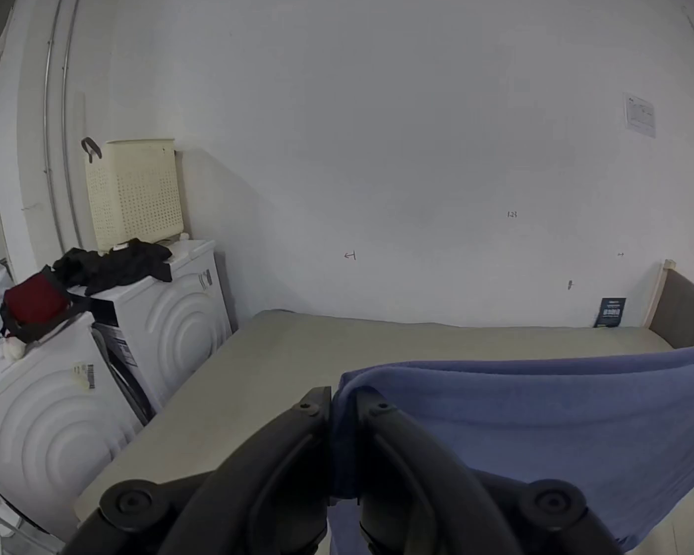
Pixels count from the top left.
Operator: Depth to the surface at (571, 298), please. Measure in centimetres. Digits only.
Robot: 101.6
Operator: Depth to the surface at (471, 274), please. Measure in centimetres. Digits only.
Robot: 108.4
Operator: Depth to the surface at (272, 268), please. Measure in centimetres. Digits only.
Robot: 127.5
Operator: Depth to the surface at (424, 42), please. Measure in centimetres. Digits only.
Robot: 76.9
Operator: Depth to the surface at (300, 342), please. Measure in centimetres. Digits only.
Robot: 104.2
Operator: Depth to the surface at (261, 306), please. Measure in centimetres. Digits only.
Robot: 137.8
